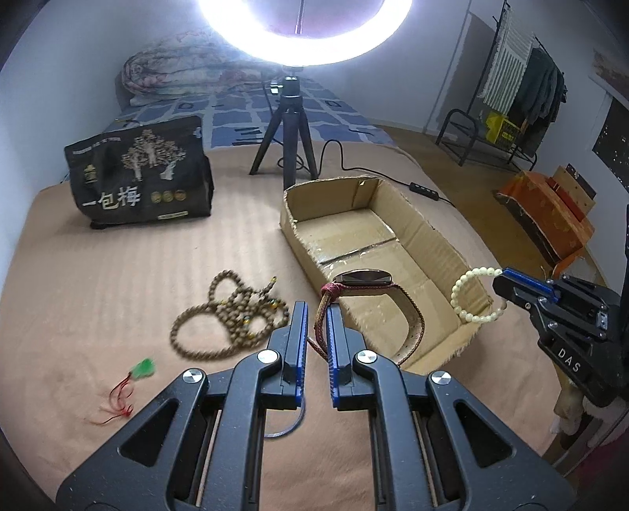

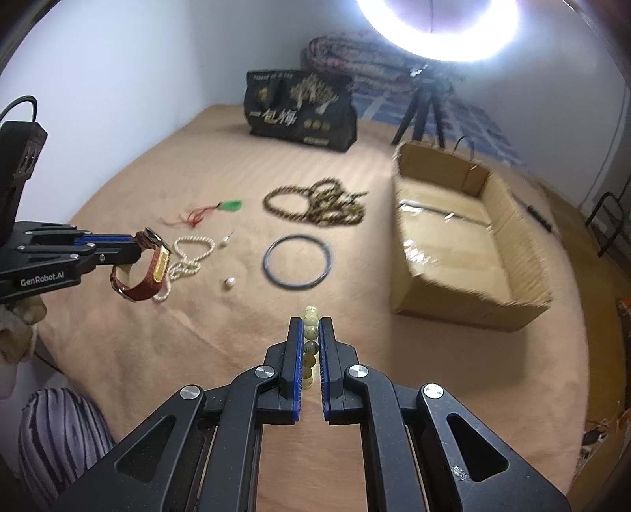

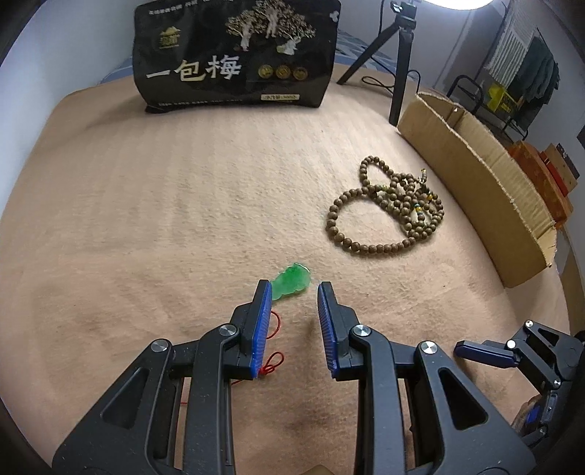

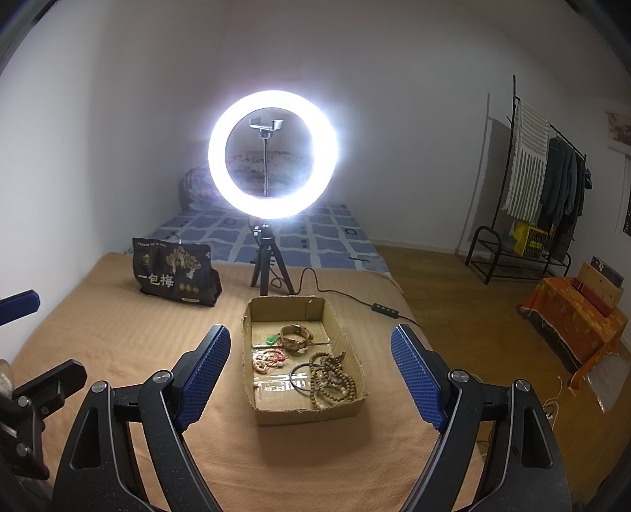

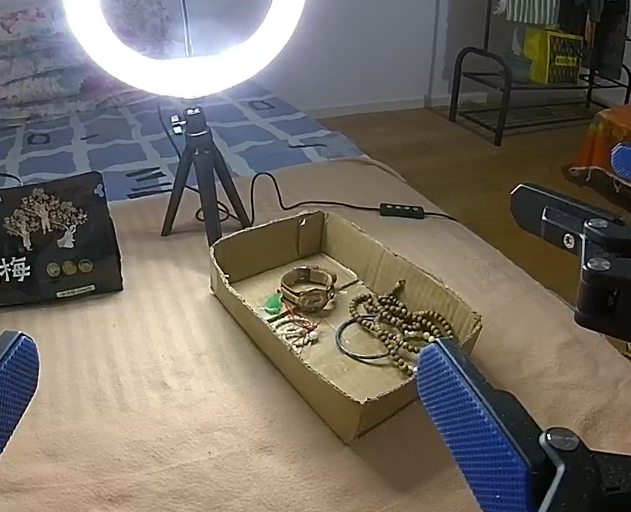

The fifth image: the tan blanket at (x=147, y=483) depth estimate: 32cm
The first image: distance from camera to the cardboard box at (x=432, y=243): 31cm
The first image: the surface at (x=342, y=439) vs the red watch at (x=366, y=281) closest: The red watch at (x=366, y=281)
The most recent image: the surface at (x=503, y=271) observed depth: 60cm
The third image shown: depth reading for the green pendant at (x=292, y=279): 14cm
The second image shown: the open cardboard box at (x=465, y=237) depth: 28cm
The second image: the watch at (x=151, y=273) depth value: 14cm
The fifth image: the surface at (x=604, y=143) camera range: 150cm
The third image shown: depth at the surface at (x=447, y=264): 16cm
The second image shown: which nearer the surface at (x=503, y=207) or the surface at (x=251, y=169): The surface at (x=503, y=207)
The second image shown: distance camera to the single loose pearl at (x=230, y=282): 24cm
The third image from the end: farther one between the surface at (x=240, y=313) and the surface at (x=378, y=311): The surface at (x=378, y=311)
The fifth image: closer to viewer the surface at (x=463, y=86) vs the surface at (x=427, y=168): The surface at (x=427, y=168)
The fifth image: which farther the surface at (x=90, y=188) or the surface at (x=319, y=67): The surface at (x=319, y=67)
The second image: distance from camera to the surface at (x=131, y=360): 18cm
